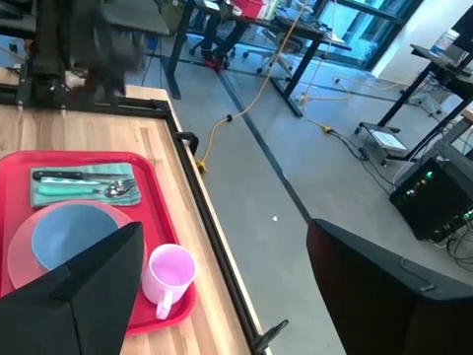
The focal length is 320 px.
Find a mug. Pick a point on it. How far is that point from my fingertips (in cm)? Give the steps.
Where the fingertips would meet: pixel (225, 232), depth ≈ 10.9 cm
Mug: pixel (169, 271), depth ≈ 60.1 cm
Ahead = object depth − fingertip depth = 60.1 − 10.9 = 49.2 cm
Right of the fingertips ≈ -5.7 cm
Down from the fingertips ≈ 15.7 cm
Straight-line distance = √(ahead² + right² + down²) = √(49.2² + (-5.7)² + 15.7²) = 52.0 cm
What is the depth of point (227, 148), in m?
2.58
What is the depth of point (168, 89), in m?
2.96
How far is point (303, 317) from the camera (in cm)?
167.5
